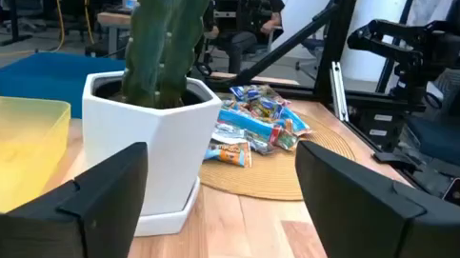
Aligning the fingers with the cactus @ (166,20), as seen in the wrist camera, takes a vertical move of 3.0 cm up.
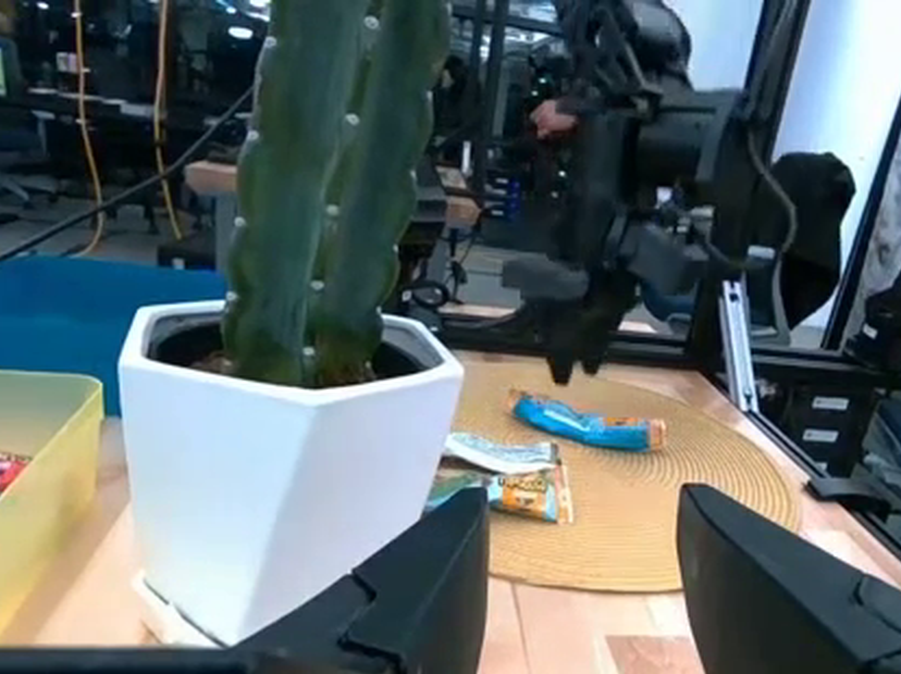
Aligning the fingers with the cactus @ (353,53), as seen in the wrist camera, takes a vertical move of 8.5 cm up.
